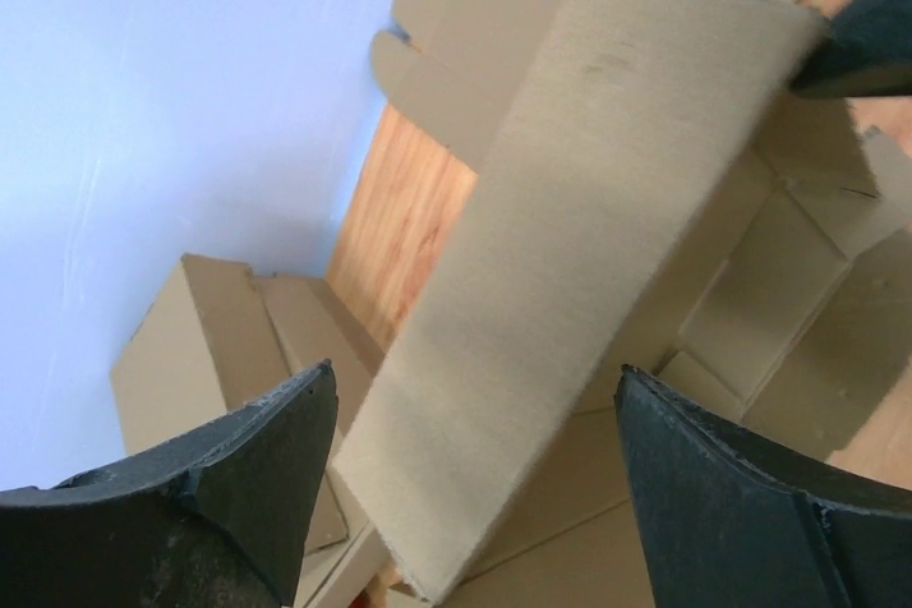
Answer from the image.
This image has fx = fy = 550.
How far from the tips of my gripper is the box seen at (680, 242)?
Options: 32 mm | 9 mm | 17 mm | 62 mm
62 mm
